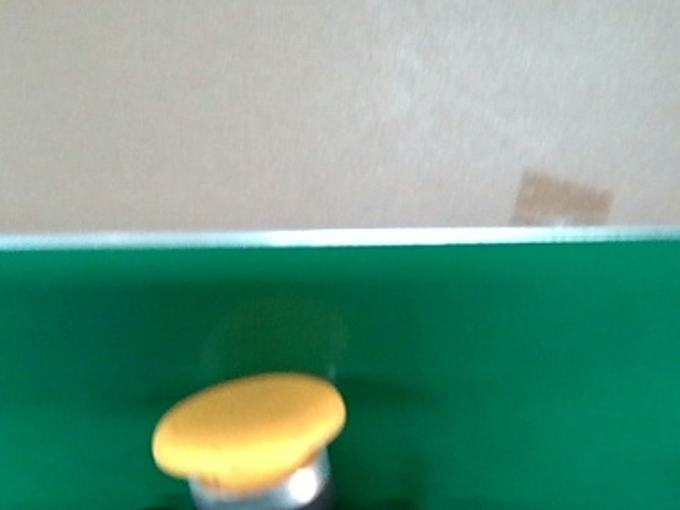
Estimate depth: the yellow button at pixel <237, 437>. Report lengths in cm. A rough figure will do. Roughly 13 centimeters.
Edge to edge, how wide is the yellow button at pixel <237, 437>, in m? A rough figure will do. Roughly 0.04 meters.
